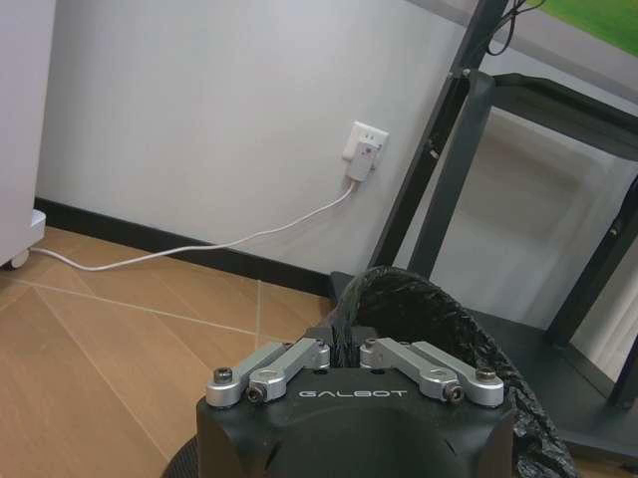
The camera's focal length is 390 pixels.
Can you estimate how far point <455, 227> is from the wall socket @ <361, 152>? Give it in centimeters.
Roughly 32.6 centimeters
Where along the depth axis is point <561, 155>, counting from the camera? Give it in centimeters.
Roughly 95.8 centimeters
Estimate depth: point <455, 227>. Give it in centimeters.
Roughly 99.8 centimeters
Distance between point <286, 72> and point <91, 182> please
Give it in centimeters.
Roughly 48.8 centimeters
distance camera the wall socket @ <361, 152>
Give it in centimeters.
Roughly 86.4 centimeters
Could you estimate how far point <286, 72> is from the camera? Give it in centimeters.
Roughly 81.7 centimeters
